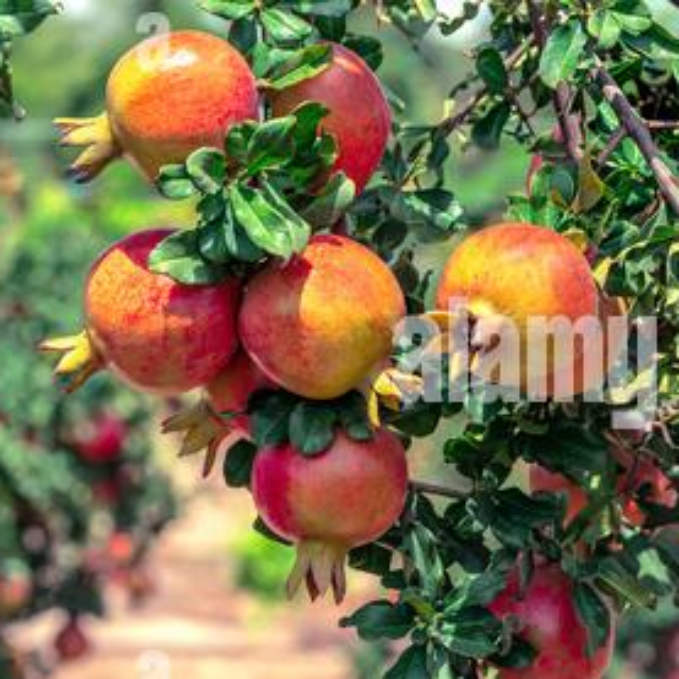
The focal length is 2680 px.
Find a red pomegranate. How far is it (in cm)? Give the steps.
Pixel: (150, 324)
Edges: (47, 341), (236, 334)
Span in pixels = √((236 - 47)² + (341 - 334)²) = 189 px
Actual span ≈ 9.7 cm
Depth = focal length × actual span / span in pixels = 2680 × 9.7 / 189 = 137.5 cm
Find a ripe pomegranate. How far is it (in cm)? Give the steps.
Pixel: (165, 104)
Edges: (72, 167), (243, 62)
Span in pixels = √((243 - 72)² + (167 - 62)²) = 201 px
Actual span ≈ 10.3 cm
Depth = focal length × actual span / span in pixels = 2680 × 10.3 / 201 = 137.3 cm
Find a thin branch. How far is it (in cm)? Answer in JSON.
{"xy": [653, 158], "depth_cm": 140.7}
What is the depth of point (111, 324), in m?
1.375
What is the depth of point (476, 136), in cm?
169.1
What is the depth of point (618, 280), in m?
1.412
